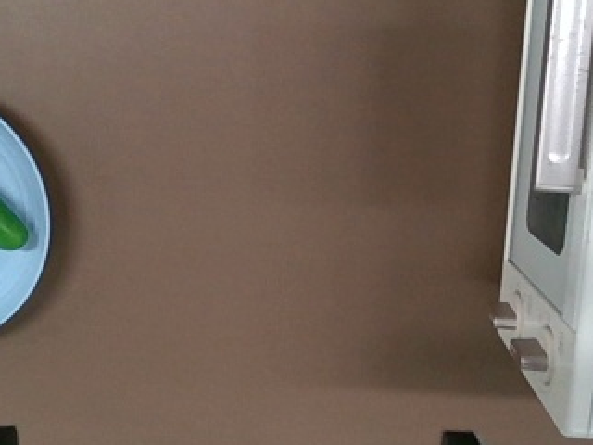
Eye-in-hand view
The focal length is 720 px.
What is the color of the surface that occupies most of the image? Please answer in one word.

Brown

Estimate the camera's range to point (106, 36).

Depth: 0.577 m.

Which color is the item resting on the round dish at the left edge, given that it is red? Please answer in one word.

Green

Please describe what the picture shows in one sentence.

The picture shows a brown surface with part of a light blue plate holding a green object at the left edge, and a white appliance resembling a toaster oven, with a silver handle and knobs, at the right edge.

